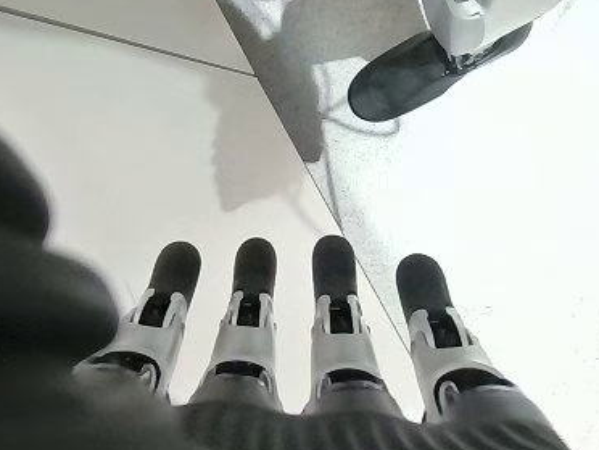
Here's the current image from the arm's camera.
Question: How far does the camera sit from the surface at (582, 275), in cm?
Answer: Roughly 61.2 centimeters.

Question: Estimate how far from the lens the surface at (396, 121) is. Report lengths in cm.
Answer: It's roughly 61.8 centimeters from the lens.

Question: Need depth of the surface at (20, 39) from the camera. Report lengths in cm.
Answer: Its depth is about 21.3 centimeters.

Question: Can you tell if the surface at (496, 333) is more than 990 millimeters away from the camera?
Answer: nope

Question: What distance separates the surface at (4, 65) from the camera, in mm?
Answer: The depth is 197 millimeters.

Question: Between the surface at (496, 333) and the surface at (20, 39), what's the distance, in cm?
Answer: The distance is about 61.2 centimeters.

